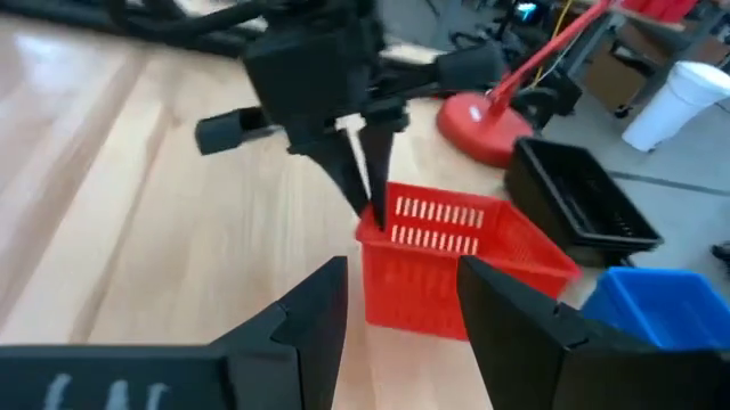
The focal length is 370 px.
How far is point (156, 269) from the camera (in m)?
0.28
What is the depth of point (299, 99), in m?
0.17
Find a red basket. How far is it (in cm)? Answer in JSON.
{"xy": [447, 223], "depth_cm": 29.6}
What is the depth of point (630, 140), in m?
2.79
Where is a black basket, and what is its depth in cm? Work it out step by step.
Location: (549, 182)
Opposite edges: (520, 140), (622, 260)
Span in pixels = sqrt((622 - 520)^2 + (260 - 140)^2) = 157 px
Physical span: about 16.6 cm
Distance from the camera = focal length * physical span / span in pixels = 370 * 16.6 / 157 = 39.1 cm
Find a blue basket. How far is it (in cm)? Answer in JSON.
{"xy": [659, 303], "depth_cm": 35.9}
